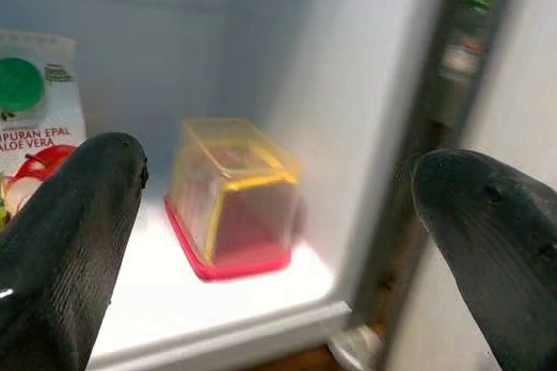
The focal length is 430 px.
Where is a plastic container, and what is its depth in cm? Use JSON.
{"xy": [232, 199], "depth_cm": 24.1}
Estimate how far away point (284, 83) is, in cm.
29.4
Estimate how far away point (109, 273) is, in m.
0.075
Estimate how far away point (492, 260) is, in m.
0.073
